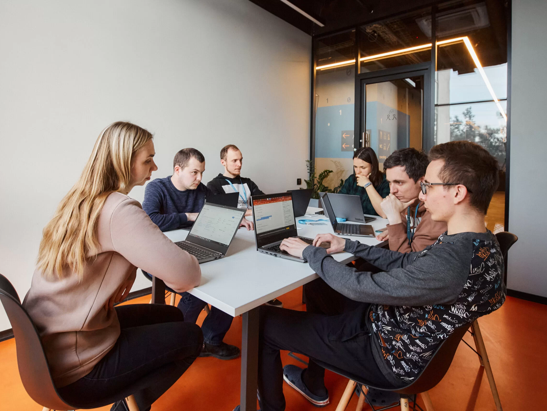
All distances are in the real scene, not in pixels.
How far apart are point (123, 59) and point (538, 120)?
150 inches

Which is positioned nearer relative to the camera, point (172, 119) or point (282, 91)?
point (172, 119)

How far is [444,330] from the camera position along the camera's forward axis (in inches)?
39.9

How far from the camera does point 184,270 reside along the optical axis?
1.11m

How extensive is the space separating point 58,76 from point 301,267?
7.86 feet

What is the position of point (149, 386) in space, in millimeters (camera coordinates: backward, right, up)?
(-1188, -461, -672)

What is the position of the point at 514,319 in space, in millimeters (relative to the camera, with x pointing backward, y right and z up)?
(-2753, 2028, -955)

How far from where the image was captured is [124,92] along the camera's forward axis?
2.84 m

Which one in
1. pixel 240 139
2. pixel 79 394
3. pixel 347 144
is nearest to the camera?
pixel 79 394

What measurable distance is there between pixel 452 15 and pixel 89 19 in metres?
3.84

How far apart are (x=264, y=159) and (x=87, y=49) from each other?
2.36 metres

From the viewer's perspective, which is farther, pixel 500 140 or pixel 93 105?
pixel 500 140

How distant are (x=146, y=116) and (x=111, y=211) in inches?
87.9

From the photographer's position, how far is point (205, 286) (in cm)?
119

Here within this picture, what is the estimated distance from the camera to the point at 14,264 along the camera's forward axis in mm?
2346

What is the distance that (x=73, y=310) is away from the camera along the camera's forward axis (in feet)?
3.32

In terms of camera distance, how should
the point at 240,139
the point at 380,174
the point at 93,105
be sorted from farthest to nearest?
the point at 240,139 → the point at 380,174 → the point at 93,105

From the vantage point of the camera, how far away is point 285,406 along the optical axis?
4.59 feet

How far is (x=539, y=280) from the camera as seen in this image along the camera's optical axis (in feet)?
10.1

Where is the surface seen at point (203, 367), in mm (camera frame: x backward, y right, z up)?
(-2003, -440, -1011)

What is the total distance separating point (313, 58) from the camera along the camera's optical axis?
5.09m

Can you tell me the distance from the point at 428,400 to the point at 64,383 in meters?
1.31

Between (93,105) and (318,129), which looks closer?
(93,105)
